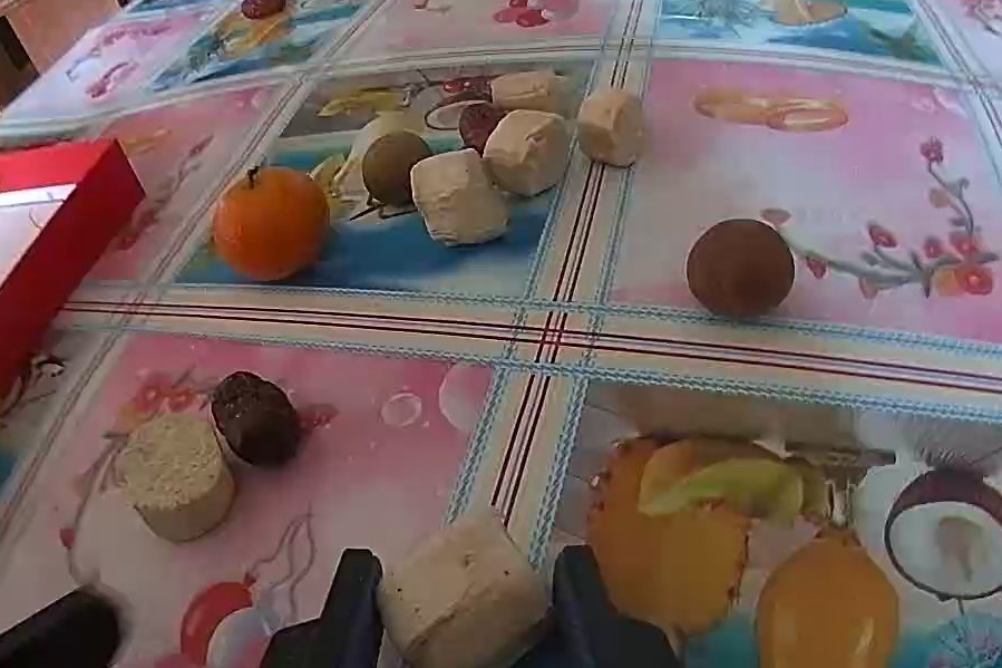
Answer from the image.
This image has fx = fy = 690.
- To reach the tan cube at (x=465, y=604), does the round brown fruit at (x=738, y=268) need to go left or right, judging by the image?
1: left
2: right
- 1
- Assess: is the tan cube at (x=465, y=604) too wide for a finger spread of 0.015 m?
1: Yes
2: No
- 1
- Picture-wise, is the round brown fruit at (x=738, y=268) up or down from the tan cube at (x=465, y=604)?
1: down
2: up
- 2
